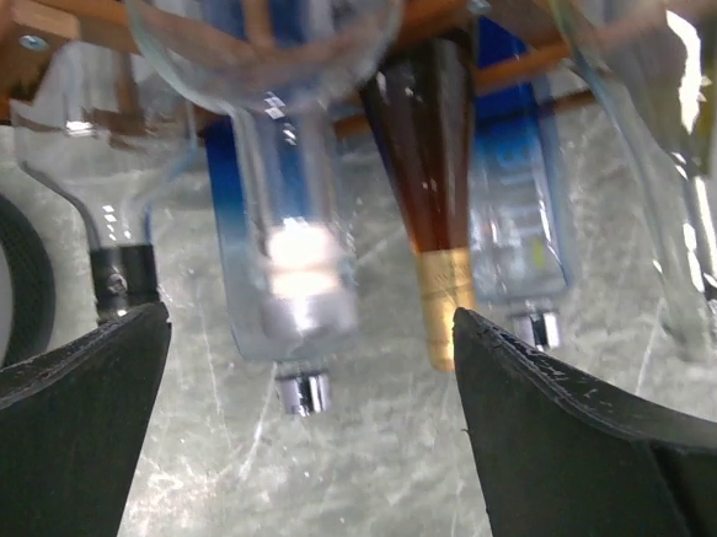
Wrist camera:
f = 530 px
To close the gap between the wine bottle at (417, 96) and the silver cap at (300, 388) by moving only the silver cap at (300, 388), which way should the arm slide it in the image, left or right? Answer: right
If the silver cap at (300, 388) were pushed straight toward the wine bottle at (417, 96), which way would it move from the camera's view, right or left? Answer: right
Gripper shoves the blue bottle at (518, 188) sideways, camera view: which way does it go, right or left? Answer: right
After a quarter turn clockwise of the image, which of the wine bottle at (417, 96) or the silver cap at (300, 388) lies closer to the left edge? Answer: the silver cap
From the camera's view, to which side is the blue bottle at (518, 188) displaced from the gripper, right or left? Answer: right
